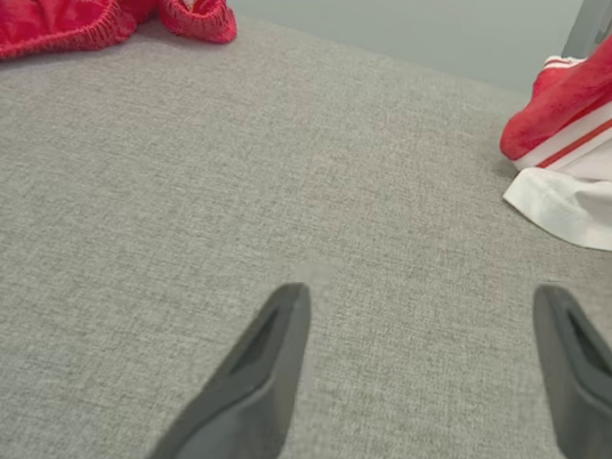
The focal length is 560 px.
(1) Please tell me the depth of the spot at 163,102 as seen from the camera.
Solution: I'd estimate 287 millimeters.
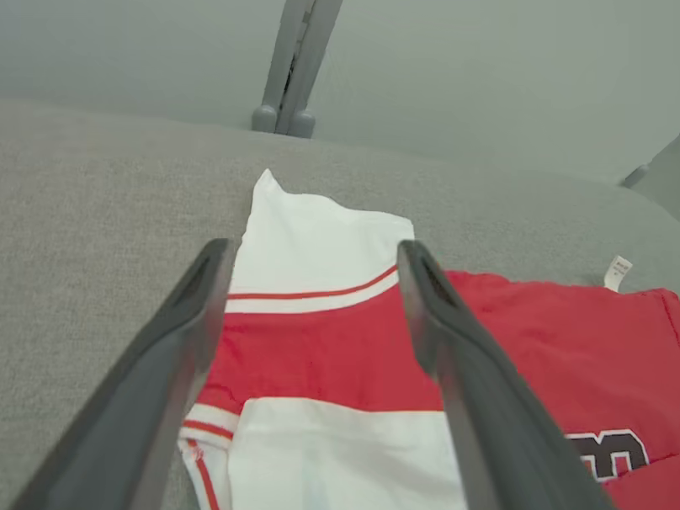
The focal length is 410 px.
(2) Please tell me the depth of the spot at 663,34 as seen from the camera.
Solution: I'd estimate 775 millimeters.
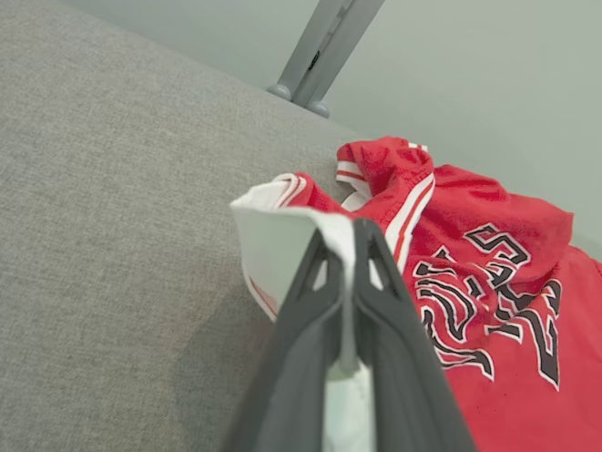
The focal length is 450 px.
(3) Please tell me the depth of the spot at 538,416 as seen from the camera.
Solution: I'd estimate 257 millimeters.
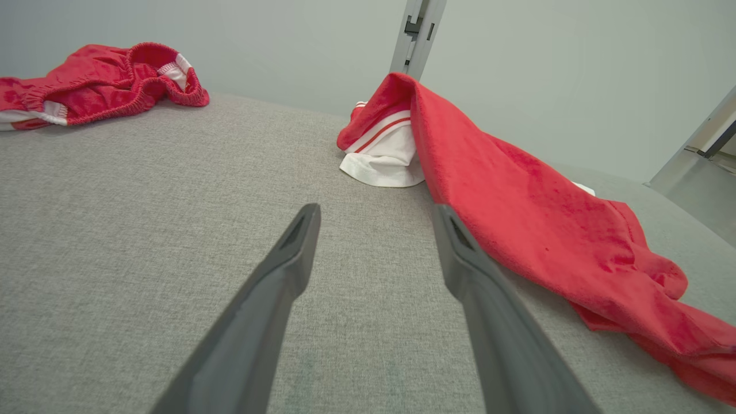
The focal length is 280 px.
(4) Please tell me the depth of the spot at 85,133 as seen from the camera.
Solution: I'd estimate 250 millimeters.
